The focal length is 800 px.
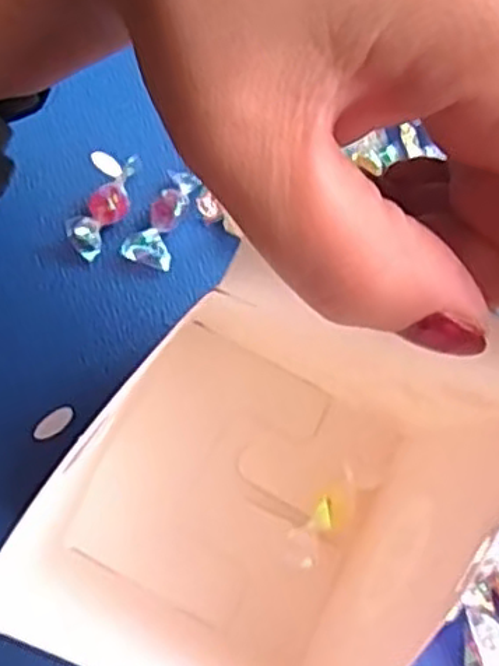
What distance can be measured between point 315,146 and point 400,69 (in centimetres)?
1.8

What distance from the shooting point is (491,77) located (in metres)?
0.119

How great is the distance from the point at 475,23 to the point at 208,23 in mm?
44

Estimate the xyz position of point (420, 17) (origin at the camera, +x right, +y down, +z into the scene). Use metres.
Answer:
(0.027, -0.049, 0.118)

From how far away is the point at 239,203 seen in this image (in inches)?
5.26

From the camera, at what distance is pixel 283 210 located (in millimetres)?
130

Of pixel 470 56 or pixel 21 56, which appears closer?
pixel 470 56

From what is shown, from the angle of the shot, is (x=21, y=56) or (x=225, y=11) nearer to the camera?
(x=225, y=11)

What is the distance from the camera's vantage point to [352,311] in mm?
138

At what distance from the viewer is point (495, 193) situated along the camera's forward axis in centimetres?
14.4

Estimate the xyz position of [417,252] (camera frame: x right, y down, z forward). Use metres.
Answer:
(0.028, -0.014, 0.133)

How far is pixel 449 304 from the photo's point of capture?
139 mm

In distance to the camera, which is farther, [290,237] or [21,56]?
[21,56]

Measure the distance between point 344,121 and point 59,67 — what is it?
3.97 inches

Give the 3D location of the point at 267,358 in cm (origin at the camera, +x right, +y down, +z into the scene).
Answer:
(0.6, 0.7, 27.3)

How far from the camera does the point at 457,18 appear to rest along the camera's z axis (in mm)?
118

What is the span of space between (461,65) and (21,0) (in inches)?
4.19

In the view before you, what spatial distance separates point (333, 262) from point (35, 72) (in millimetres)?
117

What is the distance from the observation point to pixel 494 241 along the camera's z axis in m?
0.147

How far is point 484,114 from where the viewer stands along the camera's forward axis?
4.83 inches
